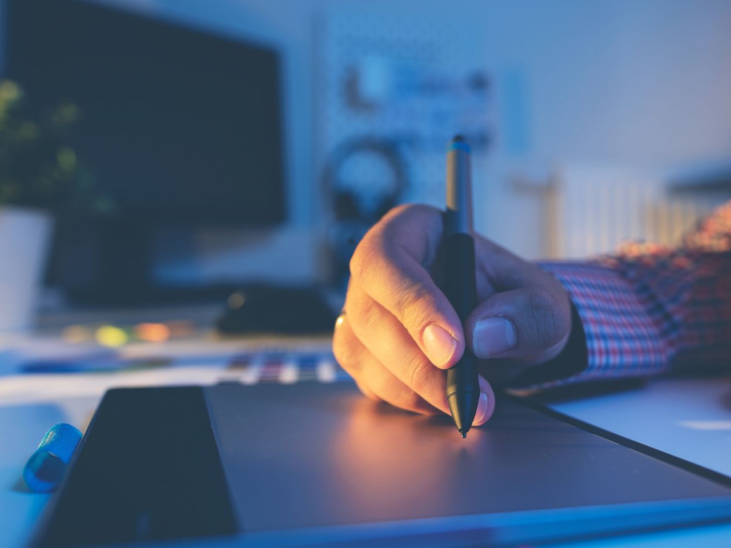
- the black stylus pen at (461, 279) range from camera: 0.327 m.
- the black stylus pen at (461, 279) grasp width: 0.014 m.
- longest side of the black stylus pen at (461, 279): 0.139 m.
